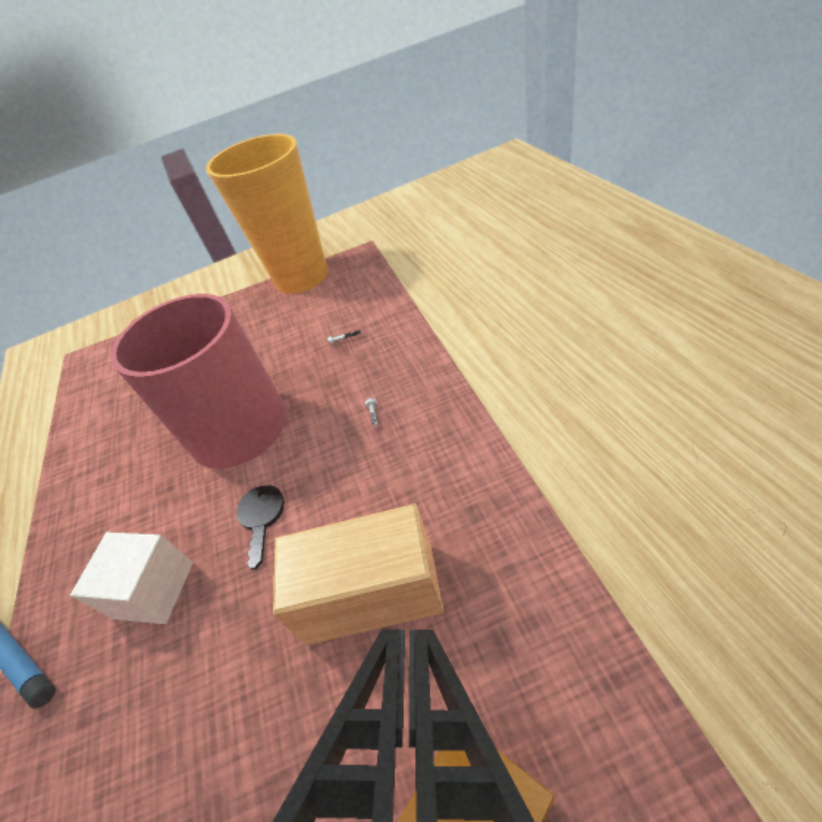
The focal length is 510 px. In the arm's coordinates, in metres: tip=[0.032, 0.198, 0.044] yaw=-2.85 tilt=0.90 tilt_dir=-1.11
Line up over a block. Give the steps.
Block: at (355, 576)
Going straight down, the gripper lands at: (454, 715)
Offset right in the picture ≈ -0.032 m
Offset up in the picture ≈ 0.041 m
Picture right, in the arm's axes = (cos(yaw), sin(yaw)) = (cos(-2.85), sin(-2.85)) = (-0.958, -0.287)
Picture up, in the arm's axes = (-sin(yaw), cos(yaw)) = (0.287, -0.958)
Move = offset right · picture right + offset up · picture up = -0.032 · (-0.958, -0.287) + 0.041 · (0.287, -0.958) = (0.042, -0.030) m
Goal = tip + move = (0.032, 0.198) + (0.042, -0.030) = (0.074, 0.168) m
Length of the move = √(0.042² + (-0.030)²) = 0.052 m
Already lined up (within 0.02 m)? 0.052 ≥ 0.02, so no
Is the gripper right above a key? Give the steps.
Key: at (259, 517)
Going straight down, the gripper lands at: (454, 715)
Offset right in the picture ≈ -0.100 m
Offset up in the picture ≈ 0.093 m
Picture right, in the arm's axes = (cos(yaw), sin(yaw)) = (cos(-2.85), sin(-2.85)) = (-0.958, -0.287)
Picture up, in the arm's axes = (-sin(yaw), cos(yaw)) = (0.287, -0.958)
Move = offset right · picture right + offset up · picture up = -0.100 · (-0.958, -0.287) + 0.093 · (0.287, -0.958) = (0.122, -0.060) m
Goal = tip + move = (0.032, 0.198) + (0.122, -0.060) = (0.154, 0.138) m
Length of the move = √(0.122² + (-0.060)²) = 0.136 m
Lined up (within 0.02 m)? 0.136 ≥ 0.02, so no
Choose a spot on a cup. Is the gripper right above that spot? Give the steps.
Cup: at (272, 207)
Going straight down, the gripper lands at: (454, 715)
Offset right in the picture ≈ -0.105 m
Offset up in the picture ≈ 0.296 m
Picture right, in the arm's axes = (cos(yaw), sin(yaw)) = (cos(-2.85), sin(-2.85)) = (-0.958, -0.287)
Picture up, in the arm's axes = (-sin(yaw), cos(yaw)) = (0.287, -0.958)
Move = offset right · picture right + offset up · picture up = -0.105 · (-0.958, -0.287) + 0.296 · (0.287, -0.958) = (0.186, -0.253) m
Goal = tip + move = (0.032, 0.198) + (0.186, -0.253) = (0.218, -0.055) m
Length of the move = √(0.186² + (-0.253)²) = 0.314 m
Lined up (within 0.02 m)? 0.314 ≥ 0.02, so no
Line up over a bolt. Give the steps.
Bolt: at (372, 407)
Going straight down, the gripper lands at: (454, 715)
Offset right in the picture ≈ -0.043 m
Offset up in the picture ≈ 0.161 m
Picture right, in the arm's axes = (cos(yaw), sin(yaw)) = (cos(-2.85), sin(-2.85)) = (-0.958, -0.287)
Picture up, in the arm's axes = (-sin(yaw), cos(yaw)) = (0.287, -0.958)
Move = offset right · picture right + offset up · picture up = -0.043 · (-0.958, -0.287) + 0.161 · (0.287, -0.958) = (0.087, -0.142) m
Goal = tip + move = (0.032, 0.198) + (0.087, -0.142) = (0.119, 0.056) m
Length of the move = √(0.087² + (-0.142)²) = 0.167 m
Already lined up (within 0.02 m)? 0.167 ≥ 0.02, so no
